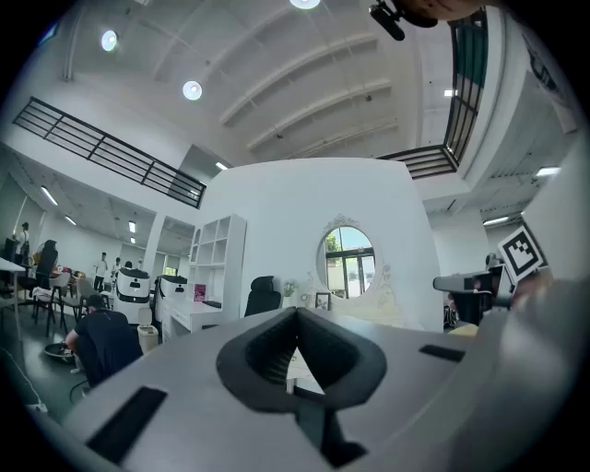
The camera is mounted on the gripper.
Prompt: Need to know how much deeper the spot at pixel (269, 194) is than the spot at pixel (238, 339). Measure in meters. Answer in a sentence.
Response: My estimate is 1.71 m.

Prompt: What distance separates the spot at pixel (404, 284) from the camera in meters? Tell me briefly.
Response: Roughly 0.78 m.

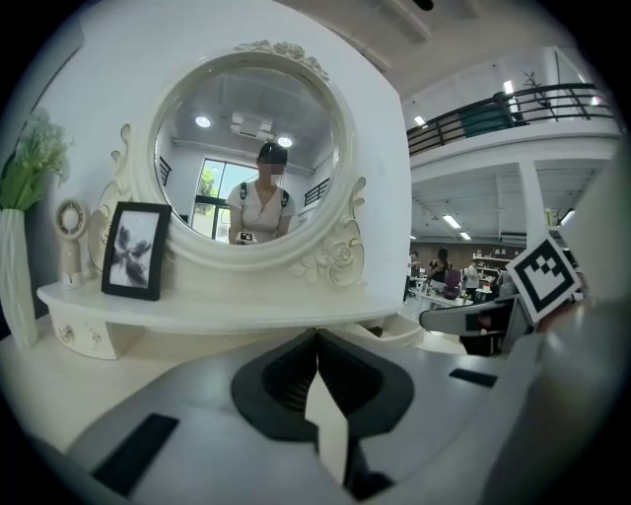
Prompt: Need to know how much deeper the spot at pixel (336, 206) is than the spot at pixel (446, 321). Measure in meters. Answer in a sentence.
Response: My estimate is 0.21 m.

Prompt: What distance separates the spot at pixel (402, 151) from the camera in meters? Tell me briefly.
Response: Roughly 0.59 m.

